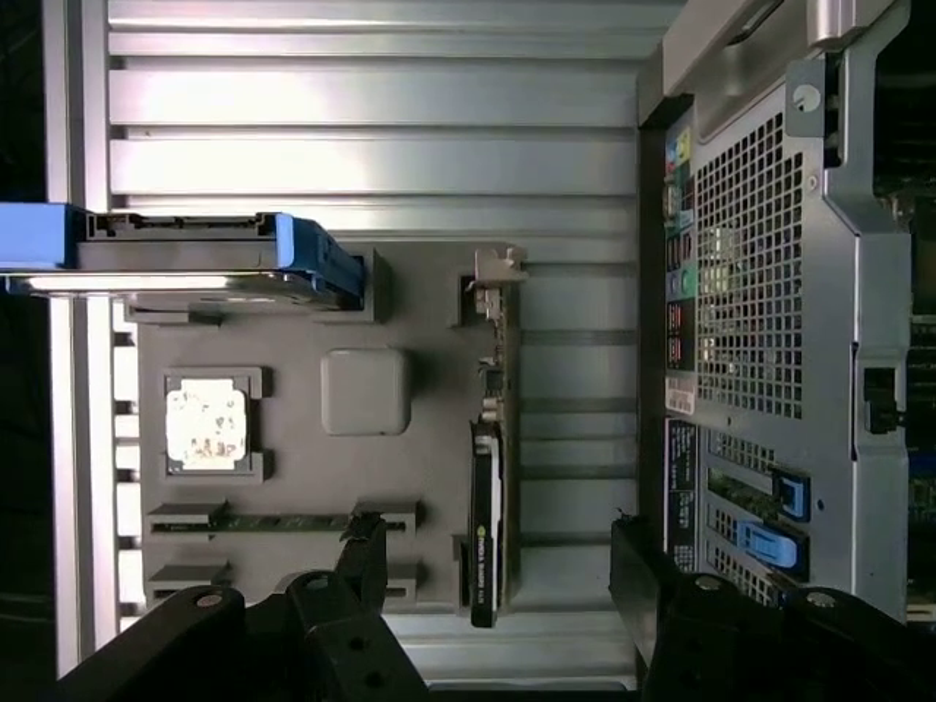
- the processor chip width (real): 44 mm.
